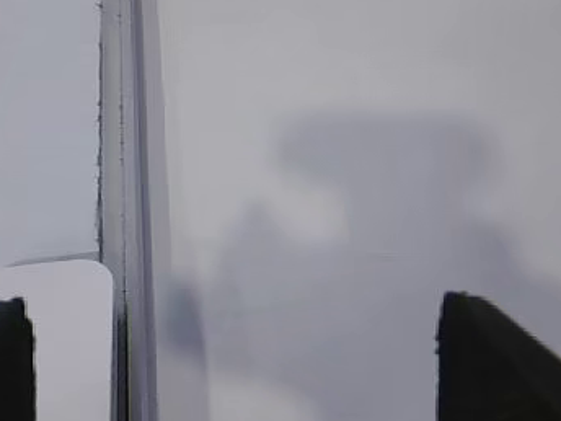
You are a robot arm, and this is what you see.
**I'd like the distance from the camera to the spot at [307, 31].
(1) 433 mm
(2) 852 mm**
1

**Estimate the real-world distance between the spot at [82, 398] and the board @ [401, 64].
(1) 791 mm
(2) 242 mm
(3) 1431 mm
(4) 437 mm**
2

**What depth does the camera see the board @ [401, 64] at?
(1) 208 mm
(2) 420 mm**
2

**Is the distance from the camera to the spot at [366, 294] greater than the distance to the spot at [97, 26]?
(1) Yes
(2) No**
2

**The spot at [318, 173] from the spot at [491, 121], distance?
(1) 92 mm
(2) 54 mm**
1

